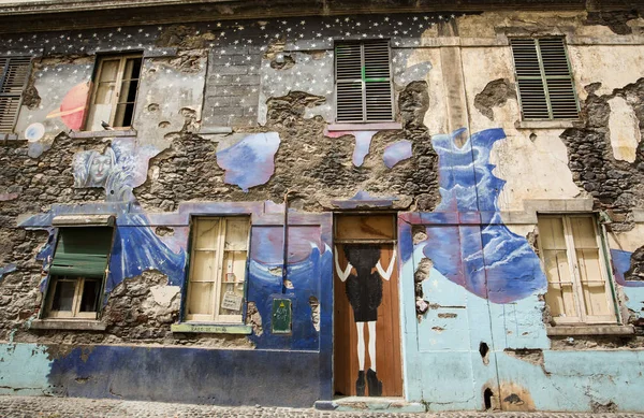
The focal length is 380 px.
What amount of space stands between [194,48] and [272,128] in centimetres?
224

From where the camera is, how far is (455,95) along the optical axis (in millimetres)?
6387

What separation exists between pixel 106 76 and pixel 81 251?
334 centimetres

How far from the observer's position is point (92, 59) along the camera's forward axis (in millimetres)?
7156

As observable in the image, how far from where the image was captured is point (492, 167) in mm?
6059

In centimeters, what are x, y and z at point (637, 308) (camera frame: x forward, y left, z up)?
(545, -449, -142)

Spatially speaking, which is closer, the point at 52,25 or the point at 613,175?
the point at 613,175

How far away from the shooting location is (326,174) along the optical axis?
6191 mm

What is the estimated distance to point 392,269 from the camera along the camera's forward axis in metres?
5.86

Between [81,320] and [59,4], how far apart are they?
229 inches

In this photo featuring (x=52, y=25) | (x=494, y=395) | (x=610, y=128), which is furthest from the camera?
(x=52, y=25)

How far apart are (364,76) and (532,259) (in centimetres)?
403

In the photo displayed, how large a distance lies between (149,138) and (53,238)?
2254 millimetres

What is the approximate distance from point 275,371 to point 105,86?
19.5 feet

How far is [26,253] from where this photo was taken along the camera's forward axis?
247 inches

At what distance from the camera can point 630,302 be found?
5477 millimetres

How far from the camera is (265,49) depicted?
22.6 ft

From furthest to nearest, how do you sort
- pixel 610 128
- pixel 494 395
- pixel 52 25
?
1. pixel 52 25
2. pixel 610 128
3. pixel 494 395

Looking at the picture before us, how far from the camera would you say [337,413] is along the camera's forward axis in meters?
5.14

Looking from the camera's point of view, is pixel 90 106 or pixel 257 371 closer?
pixel 257 371

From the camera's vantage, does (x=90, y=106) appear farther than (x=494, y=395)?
Yes

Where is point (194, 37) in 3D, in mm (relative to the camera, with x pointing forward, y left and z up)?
(7105, 2364, 3193)

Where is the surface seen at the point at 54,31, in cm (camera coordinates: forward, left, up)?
(740, 518, 343)
